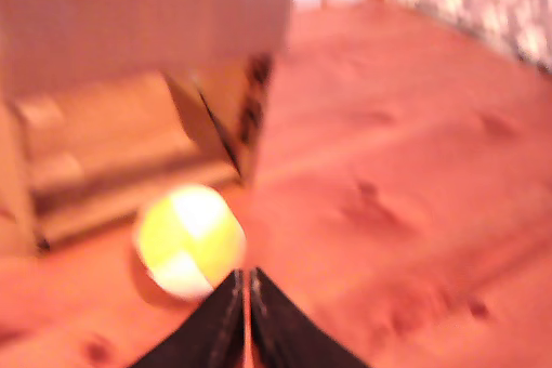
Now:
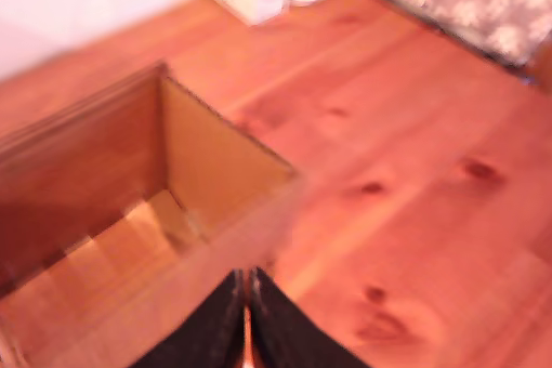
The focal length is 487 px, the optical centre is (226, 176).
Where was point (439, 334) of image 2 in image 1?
[433, 230]
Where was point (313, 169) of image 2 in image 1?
[321, 93]
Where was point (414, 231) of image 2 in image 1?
[418, 151]
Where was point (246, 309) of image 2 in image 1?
on the gripper
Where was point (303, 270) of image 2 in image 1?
[295, 158]
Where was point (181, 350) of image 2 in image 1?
on the gripper
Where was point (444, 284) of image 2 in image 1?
[443, 194]
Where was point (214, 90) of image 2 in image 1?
hidden
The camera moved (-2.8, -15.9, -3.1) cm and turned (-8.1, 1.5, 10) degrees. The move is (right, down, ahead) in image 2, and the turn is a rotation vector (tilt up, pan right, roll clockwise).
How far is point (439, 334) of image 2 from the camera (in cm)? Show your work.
Same point in image 1: (433, 230)
Lens distortion: small
Corrected for the turn = (433, 230) rotated by (8.1, -1.5, -10) degrees = (418, 126)
Shift in y = 126 - 334 = -208 px
Pixels from centre = 126 - 176 = -50 px
Depth = (focal length * move down - pixels from centre * move ahead) / shift = (487 * (-15.9) - (-50) * (-3.1)) / (-208) = (-7743.3 - 155) / (-208) = -7898.3 / (-208) = 38.0 cm
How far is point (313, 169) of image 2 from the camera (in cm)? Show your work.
Same point in image 1: (321, 93)
Lens distortion: small
Corrected for the turn = (321, 93) rotated by (8.1, -1.5, -10) degrees = (289, 6)
Shift in y = 6 - 169 = -163 px
Pixels from centre = 6 - 176 = -170 px
Depth = (focal length * move down - pixels from centre * move ahead) / shift = (487 * (-15.9) - (-170) * (-3.1)) / (-163) = (-7743.3 - 527) / (-163) = -8270.3 / (-163) = 50.7 cm
